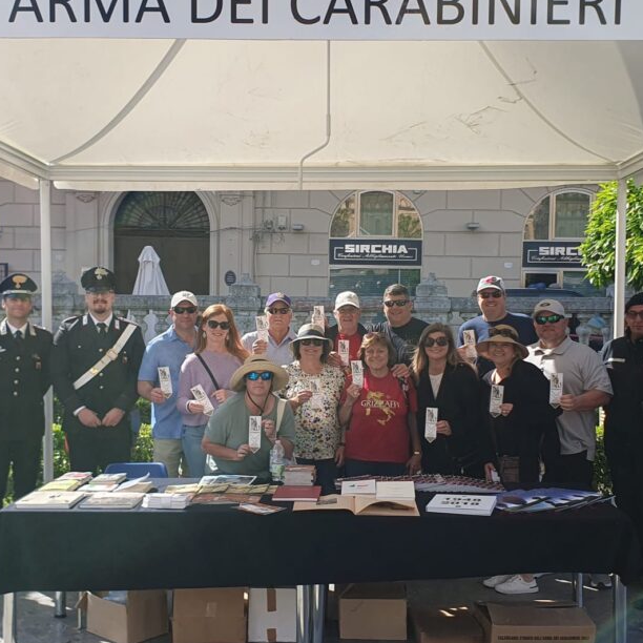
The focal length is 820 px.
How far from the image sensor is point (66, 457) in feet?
24.5

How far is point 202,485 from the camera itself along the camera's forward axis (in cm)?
461

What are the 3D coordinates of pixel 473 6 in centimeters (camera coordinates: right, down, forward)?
(63, -130, 333)

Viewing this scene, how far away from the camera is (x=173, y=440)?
6077 millimetres

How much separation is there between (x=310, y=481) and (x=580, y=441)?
187 cm

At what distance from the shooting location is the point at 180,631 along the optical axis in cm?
462

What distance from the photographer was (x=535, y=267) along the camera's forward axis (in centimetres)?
1887

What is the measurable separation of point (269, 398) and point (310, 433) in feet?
1.60

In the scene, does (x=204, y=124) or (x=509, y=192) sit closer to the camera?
(x=204, y=124)

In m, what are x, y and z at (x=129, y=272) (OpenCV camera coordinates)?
(-4.58, -1.17, 19.66)

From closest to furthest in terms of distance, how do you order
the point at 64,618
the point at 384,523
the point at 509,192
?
the point at 384,523, the point at 64,618, the point at 509,192

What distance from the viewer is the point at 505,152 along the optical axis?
640 cm

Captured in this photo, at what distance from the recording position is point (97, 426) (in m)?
6.05

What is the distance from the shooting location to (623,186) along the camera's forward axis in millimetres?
6417

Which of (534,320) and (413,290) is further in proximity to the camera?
(413,290)

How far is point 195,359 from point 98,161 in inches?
77.4

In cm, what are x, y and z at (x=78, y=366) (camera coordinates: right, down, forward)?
(-179, 33, 610)

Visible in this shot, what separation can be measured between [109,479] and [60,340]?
1.65 metres

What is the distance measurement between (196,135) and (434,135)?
1.78 metres

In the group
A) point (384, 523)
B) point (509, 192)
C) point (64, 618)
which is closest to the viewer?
point (384, 523)

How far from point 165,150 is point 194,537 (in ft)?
11.1

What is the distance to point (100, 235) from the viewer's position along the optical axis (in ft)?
62.5

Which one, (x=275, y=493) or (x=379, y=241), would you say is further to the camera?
(x=379, y=241)
